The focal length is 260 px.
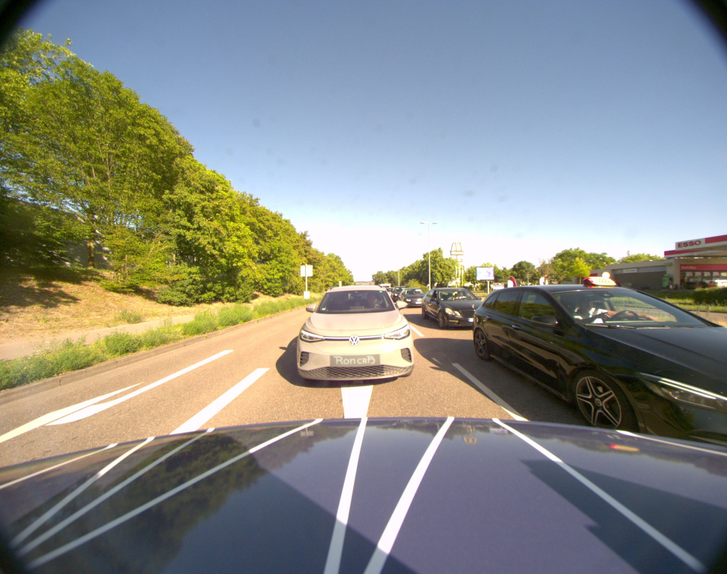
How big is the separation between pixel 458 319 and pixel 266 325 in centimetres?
881

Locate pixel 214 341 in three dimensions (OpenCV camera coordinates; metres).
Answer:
(-5.30, 1.82, 9.00)

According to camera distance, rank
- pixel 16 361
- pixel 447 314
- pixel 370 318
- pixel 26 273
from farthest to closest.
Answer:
pixel 26 273 → pixel 447 314 → pixel 16 361 → pixel 370 318

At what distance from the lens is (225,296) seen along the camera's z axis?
1897 centimetres

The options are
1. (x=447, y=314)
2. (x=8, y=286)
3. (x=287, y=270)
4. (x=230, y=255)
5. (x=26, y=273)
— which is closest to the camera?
(x=447, y=314)

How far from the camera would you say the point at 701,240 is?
86.6 ft

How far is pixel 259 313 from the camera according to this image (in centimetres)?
1375

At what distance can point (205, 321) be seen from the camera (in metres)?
10.9

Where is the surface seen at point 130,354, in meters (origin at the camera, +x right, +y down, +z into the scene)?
(-5.52, 1.51, 6.02)

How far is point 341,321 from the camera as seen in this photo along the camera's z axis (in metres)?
4.63

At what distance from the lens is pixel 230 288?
19.0 meters

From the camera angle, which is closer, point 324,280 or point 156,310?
point 156,310

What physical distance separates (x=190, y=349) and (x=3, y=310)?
663 centimetres

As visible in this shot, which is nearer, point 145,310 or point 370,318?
point 370,318

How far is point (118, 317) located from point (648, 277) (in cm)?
5890

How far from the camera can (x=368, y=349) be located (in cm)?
364

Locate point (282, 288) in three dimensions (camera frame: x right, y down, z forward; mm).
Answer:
(-10397, -136, 32207)

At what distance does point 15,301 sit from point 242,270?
1154 centimetres

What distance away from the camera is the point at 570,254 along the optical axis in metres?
64.8

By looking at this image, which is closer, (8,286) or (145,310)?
(8,286)

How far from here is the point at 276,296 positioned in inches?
1255

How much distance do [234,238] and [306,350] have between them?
15.6 m

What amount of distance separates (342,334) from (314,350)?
1.68ft
